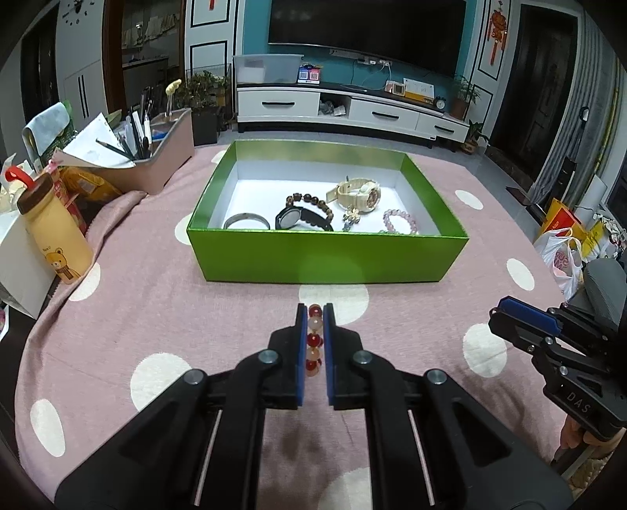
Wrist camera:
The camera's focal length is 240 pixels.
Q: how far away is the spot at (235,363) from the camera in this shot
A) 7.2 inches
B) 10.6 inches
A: A
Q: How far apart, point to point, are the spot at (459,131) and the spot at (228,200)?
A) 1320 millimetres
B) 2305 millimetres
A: B
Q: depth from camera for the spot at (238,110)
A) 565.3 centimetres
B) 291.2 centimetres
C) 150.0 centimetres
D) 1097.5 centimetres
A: C
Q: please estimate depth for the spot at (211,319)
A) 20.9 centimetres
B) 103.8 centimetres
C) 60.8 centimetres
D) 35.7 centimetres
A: A
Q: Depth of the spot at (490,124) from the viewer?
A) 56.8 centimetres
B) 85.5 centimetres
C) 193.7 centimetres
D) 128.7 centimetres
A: C
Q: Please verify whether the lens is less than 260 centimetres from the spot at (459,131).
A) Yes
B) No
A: A
